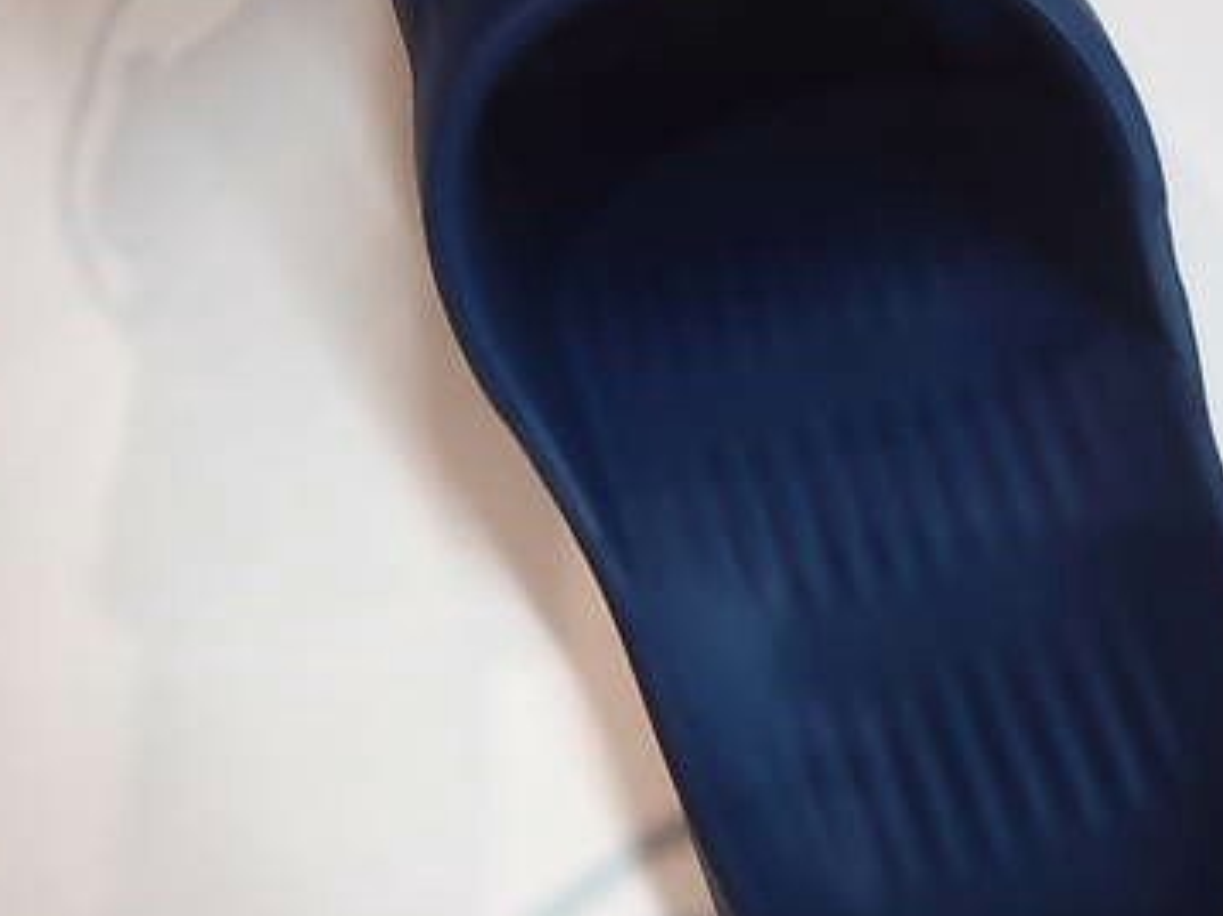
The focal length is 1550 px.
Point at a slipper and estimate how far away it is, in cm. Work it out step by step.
Pixel: (794, 189)
Opposite edges: (570, 517), (1189, 346)
Size in pixels = √((1189 − 570)² + (517 − 346)²) = 642 px
True size ≈ 9.4 cm
Distance = focal length × true size ÷ size in pixels = 1550 × 9.4 ÷ 642 = 22.7 cm
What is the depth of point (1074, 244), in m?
0.236
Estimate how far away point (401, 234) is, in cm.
30.5
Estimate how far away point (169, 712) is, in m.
0.276
